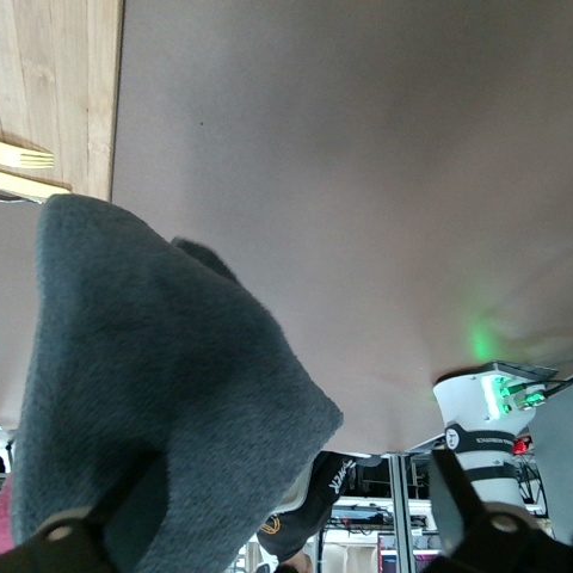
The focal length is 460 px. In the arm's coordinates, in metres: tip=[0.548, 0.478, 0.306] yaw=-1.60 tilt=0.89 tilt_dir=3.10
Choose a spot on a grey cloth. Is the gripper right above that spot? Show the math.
Grey cloth: at (158, 355)
Where the gripper would land: (317, 11)
Gap right in the image ≈ -0.052 m
Gap up in the image ≈ 0.014 m, after correcting for the viewing angle (in raw pixels, the point is below the landing spot)
Image right, in the arm's axes = (cos(yaw), sin(yaw)) = (cos(-1.60), sin(-1.60)) = (-0.029, -1.000)
Image up, in the arm's axes = (-sin(yaw), cos(yaw)) = (1.000, -0.029)
Move = gap right · image right + gap up · image up = -0.052 · (-0.029, -1.000) + 0.014 · (1.000, -0.029) = (0.016, 0.052) m
Target = tip + move = (0.548, 0.478) + (0.016, 0.052) = (0.564, 0.530) m
Length of the move = √(0.016² + 0.052²) = 0.054 m
Lined up (within 0.02 m)? 0.054 ≥ 0.02, so no
